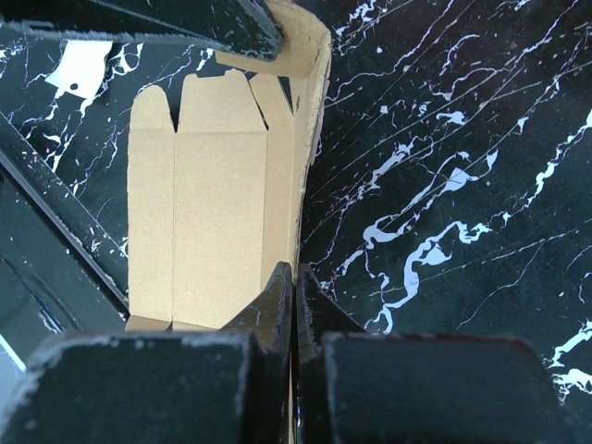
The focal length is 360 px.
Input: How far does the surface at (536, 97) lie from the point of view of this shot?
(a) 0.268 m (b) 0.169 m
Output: a
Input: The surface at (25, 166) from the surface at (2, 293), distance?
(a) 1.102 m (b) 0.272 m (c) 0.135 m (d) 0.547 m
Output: c
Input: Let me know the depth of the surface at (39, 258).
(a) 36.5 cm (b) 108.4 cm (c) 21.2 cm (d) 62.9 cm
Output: a
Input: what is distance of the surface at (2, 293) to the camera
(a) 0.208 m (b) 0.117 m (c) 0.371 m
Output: c
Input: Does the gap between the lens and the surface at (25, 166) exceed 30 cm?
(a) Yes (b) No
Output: a
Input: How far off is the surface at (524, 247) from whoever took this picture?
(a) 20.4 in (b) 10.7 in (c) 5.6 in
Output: b
